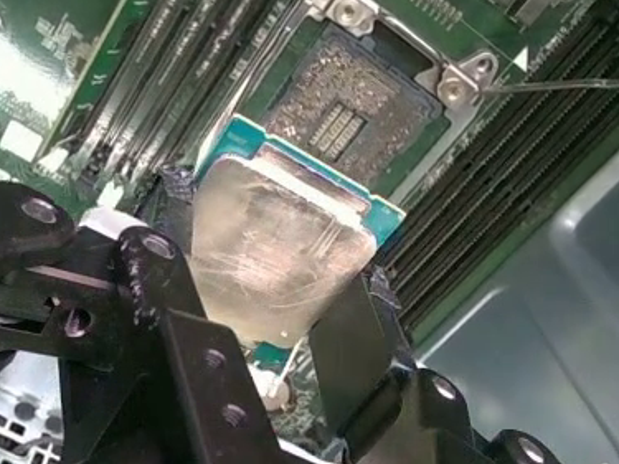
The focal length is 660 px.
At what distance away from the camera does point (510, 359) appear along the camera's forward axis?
0.811ft

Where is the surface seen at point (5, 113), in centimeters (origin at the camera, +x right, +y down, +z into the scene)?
(-11.1, -4.4, 23.1)

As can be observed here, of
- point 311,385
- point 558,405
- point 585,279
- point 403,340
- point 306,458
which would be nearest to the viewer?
point 306,458

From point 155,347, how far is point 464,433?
0.057 meters

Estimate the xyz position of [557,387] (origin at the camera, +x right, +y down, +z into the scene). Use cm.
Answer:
(8.1, 5.1, 22.2)

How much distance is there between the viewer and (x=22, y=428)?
0.300 meters

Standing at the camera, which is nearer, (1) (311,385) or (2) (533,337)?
(2) (533,337)

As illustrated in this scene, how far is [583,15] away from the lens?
0.236 meters

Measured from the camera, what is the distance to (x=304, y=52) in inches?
9.08

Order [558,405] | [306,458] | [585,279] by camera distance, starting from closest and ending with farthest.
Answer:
[306,458], [558,405], [585,279]

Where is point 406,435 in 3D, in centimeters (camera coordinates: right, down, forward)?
(1.6, 3.3, 10.8)

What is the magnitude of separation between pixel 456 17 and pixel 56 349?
182 mm

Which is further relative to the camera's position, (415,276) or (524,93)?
(415,276)

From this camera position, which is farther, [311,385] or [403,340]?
[311,385]

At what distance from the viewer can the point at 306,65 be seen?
0.761 ft

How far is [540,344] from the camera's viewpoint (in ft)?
0.784

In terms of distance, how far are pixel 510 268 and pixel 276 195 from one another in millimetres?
161

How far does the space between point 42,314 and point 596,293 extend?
19.4 cm

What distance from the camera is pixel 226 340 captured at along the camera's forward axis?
0.295ft

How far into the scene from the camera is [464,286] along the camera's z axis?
280 mm

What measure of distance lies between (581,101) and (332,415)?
167 mm

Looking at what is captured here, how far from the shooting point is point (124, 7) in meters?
0.190

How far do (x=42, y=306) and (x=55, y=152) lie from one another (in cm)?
13.6
